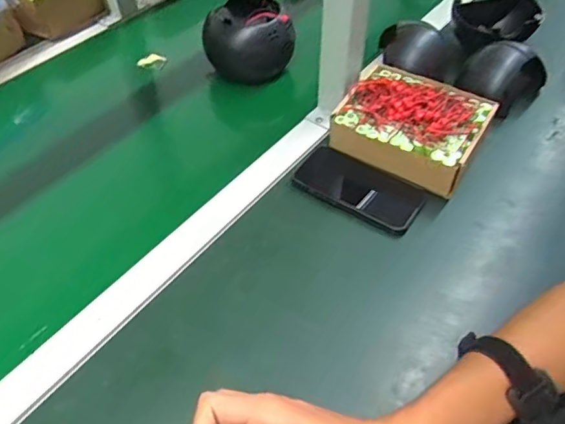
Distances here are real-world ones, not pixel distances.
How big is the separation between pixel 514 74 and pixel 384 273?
0.356 m

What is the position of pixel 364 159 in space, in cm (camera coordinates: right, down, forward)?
(10.0, -6.4, 61.4)

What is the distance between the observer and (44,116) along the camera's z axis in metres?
0.844

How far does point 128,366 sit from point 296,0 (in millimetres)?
769

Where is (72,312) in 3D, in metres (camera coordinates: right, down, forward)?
(-0.413, 0.197, 0.986)

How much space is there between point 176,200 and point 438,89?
558 mm

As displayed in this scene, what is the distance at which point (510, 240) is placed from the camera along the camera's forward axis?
55.7cm

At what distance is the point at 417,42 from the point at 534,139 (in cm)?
21.9

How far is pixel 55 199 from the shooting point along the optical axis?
36.13 inches

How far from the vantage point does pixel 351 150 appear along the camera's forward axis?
2.020 ft

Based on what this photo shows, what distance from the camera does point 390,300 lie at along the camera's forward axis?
1.673ft

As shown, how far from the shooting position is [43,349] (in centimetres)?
47.3

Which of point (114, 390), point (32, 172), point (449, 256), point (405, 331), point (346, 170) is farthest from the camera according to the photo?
point (32, 172)

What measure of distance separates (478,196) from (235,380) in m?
0.347

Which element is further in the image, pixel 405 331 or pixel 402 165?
pixel 402 165

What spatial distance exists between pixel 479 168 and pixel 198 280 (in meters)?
0.364

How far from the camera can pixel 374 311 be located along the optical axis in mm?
504

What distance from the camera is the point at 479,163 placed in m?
0.615

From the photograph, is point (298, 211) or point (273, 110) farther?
point (273, 110)

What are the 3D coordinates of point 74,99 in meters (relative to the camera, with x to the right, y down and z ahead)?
(-0.360, -0.194, 0.869)

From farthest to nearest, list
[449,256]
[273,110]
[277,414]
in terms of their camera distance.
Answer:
[273,110]
[449,256]
[277,414]

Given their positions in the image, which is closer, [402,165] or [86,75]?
[402,165]

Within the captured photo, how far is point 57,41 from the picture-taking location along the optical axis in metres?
0.832
